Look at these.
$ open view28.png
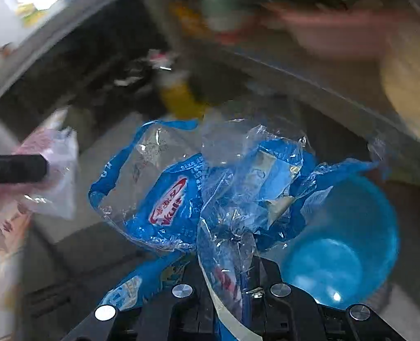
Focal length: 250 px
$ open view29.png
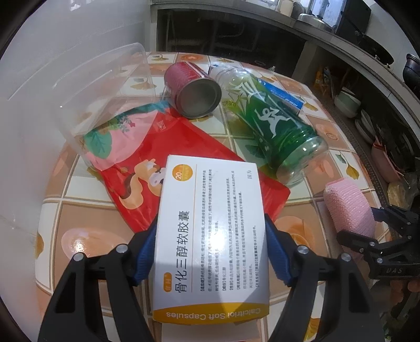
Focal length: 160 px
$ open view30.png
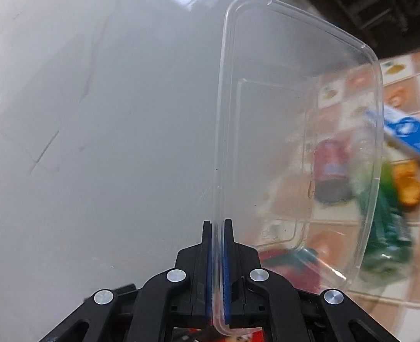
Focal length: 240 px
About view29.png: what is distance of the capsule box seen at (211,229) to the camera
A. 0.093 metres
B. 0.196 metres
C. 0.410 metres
A
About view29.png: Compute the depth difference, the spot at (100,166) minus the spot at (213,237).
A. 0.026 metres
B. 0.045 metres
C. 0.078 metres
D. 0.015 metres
B
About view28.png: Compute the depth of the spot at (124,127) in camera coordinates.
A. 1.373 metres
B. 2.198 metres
A
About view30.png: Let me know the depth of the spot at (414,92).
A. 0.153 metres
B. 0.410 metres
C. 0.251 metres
C
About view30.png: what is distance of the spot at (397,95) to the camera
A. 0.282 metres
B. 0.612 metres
A
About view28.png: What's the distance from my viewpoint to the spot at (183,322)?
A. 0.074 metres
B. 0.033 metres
A
